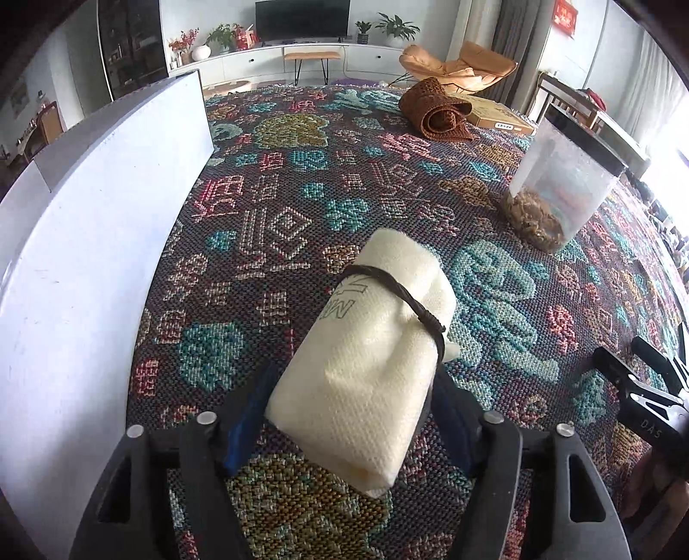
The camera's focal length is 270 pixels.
How far from pixel (x=213, y=303) is pixel (x=319, y=394)?
[A] 0.10 metres
[B] 0.05 metres
[C] 0.03 metres
[D] 0.02 metres
-> A
How far from pixel (x=372, y=265) is pixel (x=146, y=353)?
[A] 0.29 metres
[B] 1.22 metres
[C] 0.14 metres
[D] 0.60 metres
-> C
How far from pixel (x=397, y=392) is pixel (x=570, y=335)?
[A] 0.36 metres
[B] 0.17 metres
[C] 0.12 metres
[D] 0.25 metres
-> B
distance camera pixel (x=146, y=353)
[A] 0.13 metres
[B] 0.27 metres
-> A
